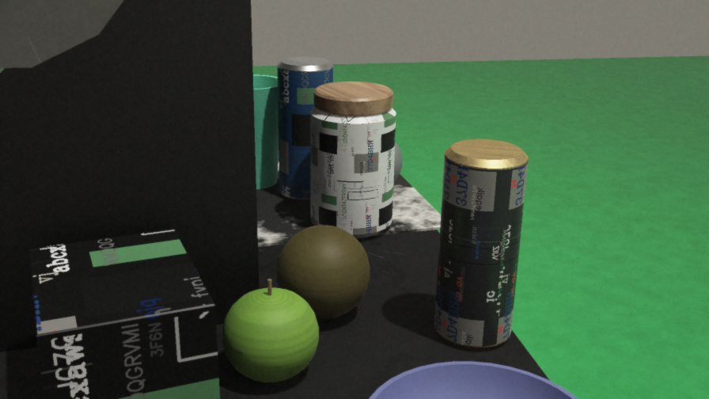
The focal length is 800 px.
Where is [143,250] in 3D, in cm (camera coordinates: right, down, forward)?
(-12.7, 3.1, 48.4)

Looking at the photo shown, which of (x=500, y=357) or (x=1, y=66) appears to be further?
(x=500, y=357)

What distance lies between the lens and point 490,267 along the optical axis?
1.683 feet

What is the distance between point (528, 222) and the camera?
2.805 meters

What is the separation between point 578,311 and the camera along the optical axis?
2204 millimetres

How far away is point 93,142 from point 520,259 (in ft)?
7.030

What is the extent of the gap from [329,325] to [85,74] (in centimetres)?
23.4

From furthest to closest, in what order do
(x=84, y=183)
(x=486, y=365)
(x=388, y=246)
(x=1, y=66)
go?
(x=388, y=246) > (x=84, y=183) > (x=486, y=365) > (x=1, y=66)

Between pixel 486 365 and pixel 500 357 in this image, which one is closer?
pixel 486 365

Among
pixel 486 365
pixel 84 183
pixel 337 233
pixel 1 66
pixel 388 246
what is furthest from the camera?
pixel 388 246

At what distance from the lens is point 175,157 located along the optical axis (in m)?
0.514

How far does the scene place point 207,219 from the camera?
535 mm

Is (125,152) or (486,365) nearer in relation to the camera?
(486,365)

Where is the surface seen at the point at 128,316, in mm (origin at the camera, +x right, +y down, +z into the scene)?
(-115, 60, 409)

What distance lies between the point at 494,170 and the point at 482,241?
0.047 m

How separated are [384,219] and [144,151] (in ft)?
0.850

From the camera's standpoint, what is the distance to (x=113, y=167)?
50.5cm

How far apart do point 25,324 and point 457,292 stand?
0.284 metres

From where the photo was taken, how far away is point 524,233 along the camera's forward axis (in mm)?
2705

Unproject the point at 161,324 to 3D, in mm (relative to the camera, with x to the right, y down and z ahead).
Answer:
(-100, 65, 414)

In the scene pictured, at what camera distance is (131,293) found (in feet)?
1.418

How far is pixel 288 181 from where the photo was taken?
78.0cm

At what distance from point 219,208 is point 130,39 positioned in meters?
0.123
